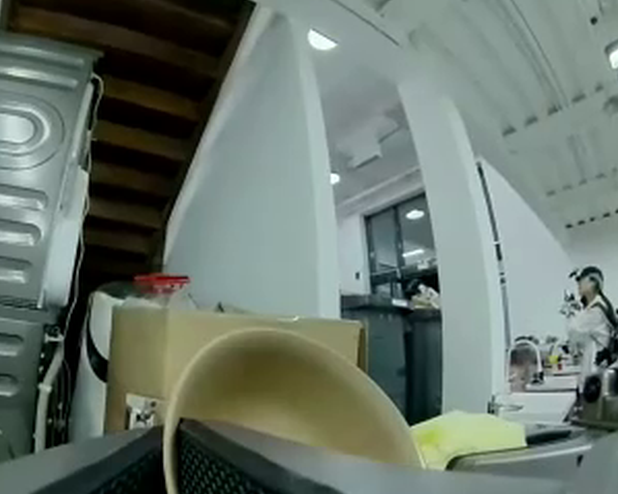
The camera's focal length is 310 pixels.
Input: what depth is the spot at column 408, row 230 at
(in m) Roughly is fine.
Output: It's roughly 5.68 m from the lens.
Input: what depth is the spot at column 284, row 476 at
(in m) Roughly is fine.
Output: It's roughly 0.07 m from the lens.
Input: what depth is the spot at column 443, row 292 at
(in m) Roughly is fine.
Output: It's roughly 1.58 m from the lens.
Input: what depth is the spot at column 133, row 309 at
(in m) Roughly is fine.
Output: It's roughly 0.63 m from the lens.
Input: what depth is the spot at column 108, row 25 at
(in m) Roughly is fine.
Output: It's roughly 1.19 m from the lens.
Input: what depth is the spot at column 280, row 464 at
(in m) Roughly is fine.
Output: It's roughly 0.07 m from the lens.
